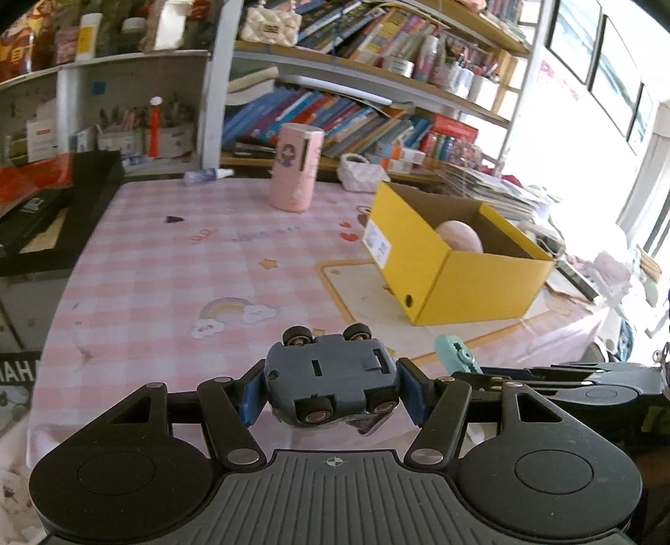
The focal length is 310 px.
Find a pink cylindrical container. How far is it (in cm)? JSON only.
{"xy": [296, 168], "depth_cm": 53.3}
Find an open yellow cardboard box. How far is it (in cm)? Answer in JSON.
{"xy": [473, 289], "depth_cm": 38.3}
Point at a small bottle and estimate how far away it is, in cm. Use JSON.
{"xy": [207, 175], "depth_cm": 61.3}
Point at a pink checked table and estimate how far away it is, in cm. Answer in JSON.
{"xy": [168, 268], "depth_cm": 37.8}
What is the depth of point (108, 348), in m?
0.26
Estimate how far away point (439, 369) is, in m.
0.35
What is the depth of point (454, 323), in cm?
42.0
